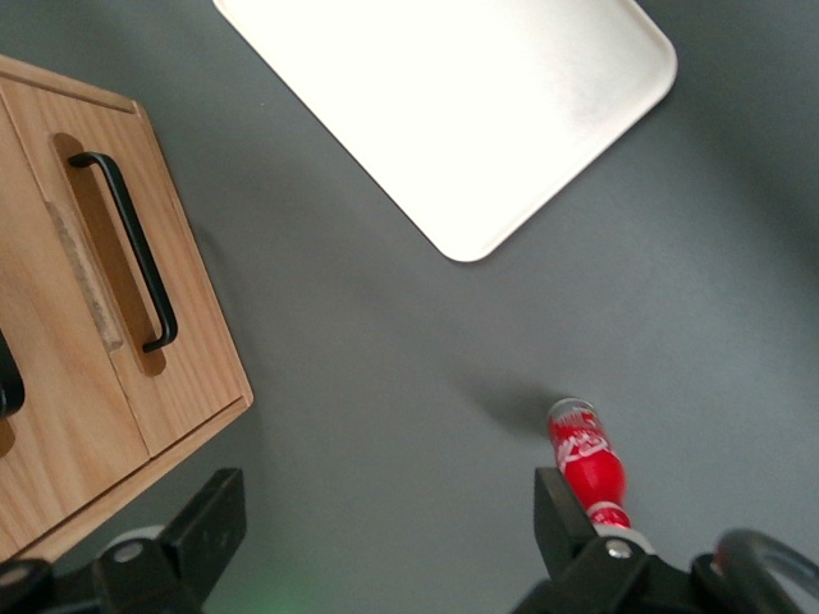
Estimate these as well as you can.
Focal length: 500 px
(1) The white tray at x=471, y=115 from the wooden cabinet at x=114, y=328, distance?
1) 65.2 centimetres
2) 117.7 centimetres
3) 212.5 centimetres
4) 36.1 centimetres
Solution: 4
